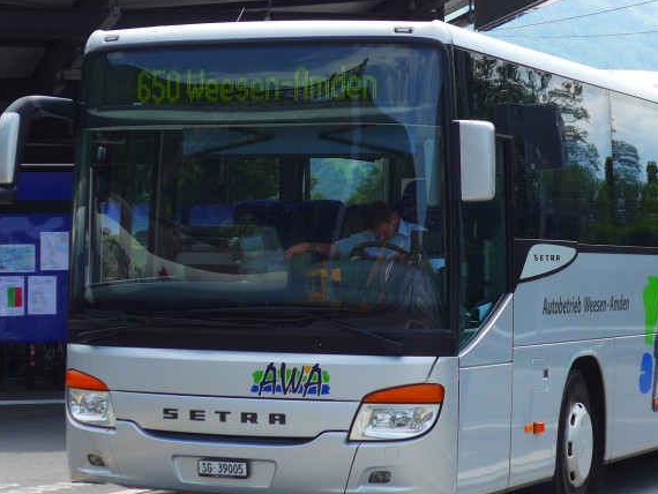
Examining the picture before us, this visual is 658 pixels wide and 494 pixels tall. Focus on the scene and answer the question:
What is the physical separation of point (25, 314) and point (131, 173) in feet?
30.2

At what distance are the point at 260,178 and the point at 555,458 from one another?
2940 mm

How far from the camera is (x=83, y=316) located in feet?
31.8

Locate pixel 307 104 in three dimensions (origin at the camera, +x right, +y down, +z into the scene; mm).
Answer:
(-125, -832, 9279)

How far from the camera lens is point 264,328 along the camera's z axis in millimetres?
9129

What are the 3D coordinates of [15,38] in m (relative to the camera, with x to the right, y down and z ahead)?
(-3.75, -2.49, 19.10)

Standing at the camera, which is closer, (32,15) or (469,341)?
(469,341)

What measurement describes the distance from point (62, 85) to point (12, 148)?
15416 mm

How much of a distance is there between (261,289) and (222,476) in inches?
43.0

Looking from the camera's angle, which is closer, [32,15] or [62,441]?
[62,441]

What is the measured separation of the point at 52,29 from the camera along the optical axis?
59.3 ft

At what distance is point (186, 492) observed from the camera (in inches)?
403

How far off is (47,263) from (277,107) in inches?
384

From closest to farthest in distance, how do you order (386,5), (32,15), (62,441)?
1. (62,441)
2. (32,15)
3. (386,5)

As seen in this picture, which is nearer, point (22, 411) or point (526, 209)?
point (526, 209)

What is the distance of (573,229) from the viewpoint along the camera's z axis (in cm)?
1098

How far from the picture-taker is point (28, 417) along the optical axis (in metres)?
18.2

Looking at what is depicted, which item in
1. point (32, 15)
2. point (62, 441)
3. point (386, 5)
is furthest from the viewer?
point (386, 5)

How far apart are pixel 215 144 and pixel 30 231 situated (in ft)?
30.8

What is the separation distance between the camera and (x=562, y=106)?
36.6 feet

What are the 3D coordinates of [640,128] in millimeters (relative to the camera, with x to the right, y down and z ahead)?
(2459, -933, 12471)

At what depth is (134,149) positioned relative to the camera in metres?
9.66

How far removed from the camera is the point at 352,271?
908cm
